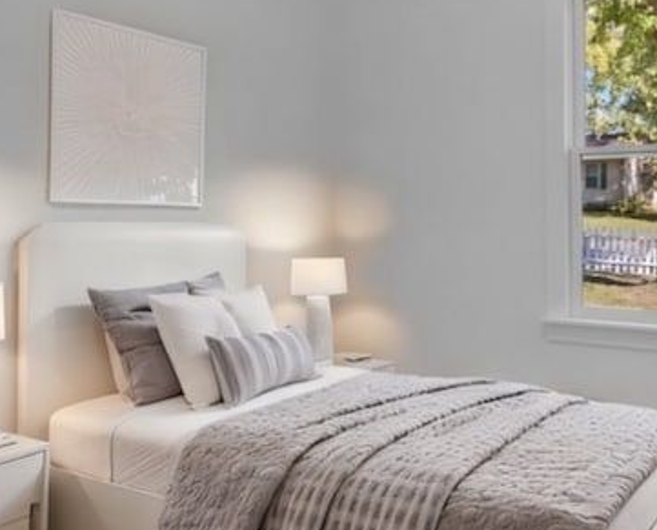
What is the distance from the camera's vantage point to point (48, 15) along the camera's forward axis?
10.2ft

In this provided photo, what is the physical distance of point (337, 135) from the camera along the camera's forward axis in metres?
4.76

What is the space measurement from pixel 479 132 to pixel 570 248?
0.79 metres

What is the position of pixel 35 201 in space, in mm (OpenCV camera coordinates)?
(-1164, -258, 3125)

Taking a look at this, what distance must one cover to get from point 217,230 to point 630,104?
217cm

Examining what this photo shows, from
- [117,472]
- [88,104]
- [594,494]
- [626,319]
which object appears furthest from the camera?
[626,319]

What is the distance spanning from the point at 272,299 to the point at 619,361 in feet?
6.02

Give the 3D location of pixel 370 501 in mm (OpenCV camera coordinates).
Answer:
(111, 613, 2090)

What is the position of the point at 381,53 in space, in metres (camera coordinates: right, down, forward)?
(0.32, -1.26, 4.53)

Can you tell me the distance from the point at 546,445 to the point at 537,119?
6.98 feet

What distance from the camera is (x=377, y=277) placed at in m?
4.64

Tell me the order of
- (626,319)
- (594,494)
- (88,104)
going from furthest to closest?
(626,319) > (88,104) > (594,494)

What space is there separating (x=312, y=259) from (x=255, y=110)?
0.87m

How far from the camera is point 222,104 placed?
156 inches

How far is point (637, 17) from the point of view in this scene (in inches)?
149

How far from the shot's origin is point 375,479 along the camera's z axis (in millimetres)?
2135

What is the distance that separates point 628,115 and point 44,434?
3.05 meters

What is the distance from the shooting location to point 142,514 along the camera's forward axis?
263 cm

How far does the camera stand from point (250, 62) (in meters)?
4.12

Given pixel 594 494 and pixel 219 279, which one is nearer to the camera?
pixel 594 494

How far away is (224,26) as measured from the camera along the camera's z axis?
3.95 meters

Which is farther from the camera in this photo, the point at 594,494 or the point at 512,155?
the point at 512,155

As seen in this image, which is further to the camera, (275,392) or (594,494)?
(275,392)
